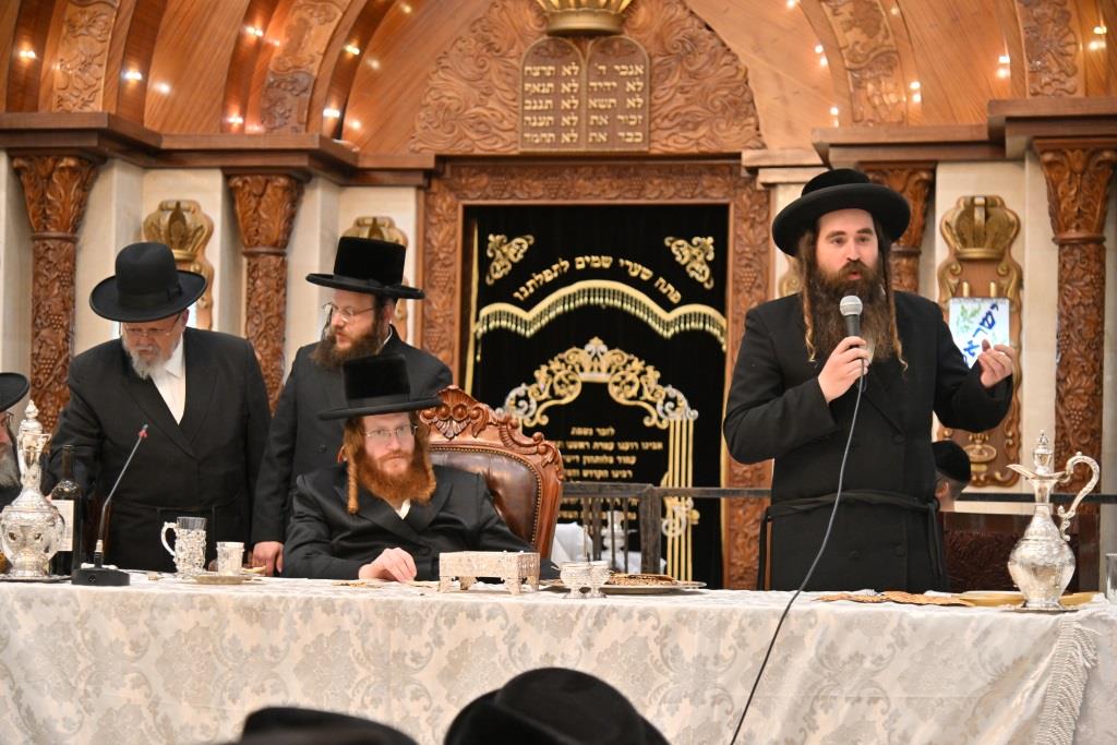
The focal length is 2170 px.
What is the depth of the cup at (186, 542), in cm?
569.0
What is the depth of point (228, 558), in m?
5.47
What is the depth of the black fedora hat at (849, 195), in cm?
536.0
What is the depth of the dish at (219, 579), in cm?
528.0
